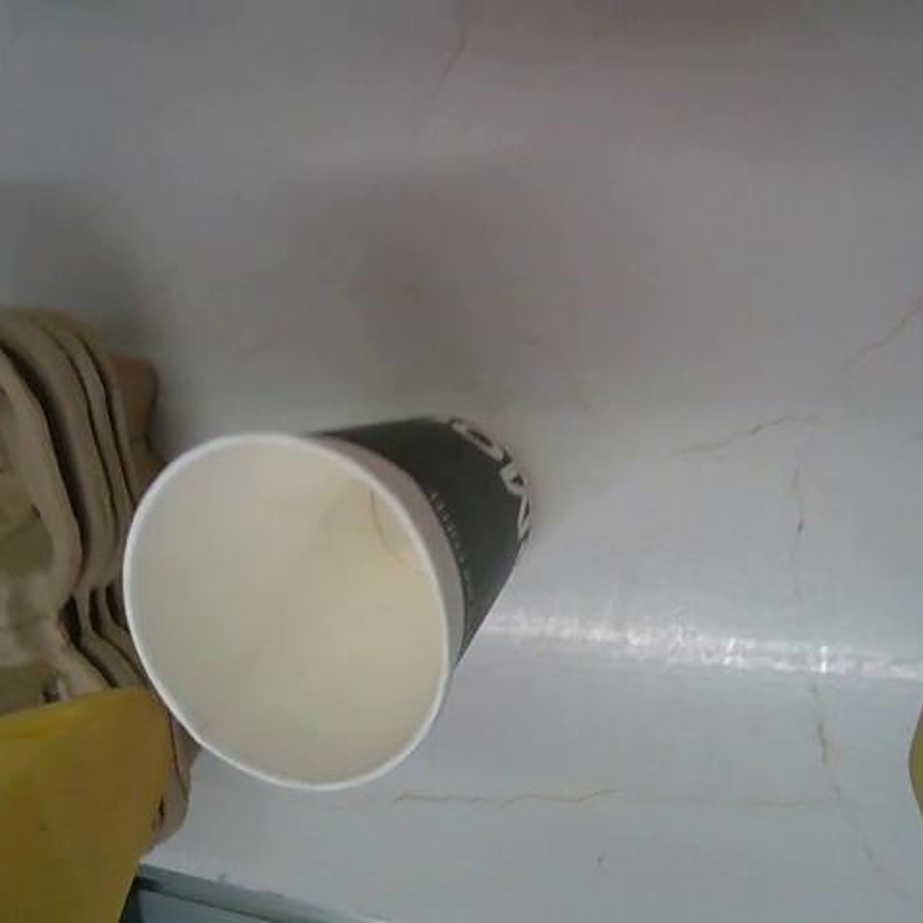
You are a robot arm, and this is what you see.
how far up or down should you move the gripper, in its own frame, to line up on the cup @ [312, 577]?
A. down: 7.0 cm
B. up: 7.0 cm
A
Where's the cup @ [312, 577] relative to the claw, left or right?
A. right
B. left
B
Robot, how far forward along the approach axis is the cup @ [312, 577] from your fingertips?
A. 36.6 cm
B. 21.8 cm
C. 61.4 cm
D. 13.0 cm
D
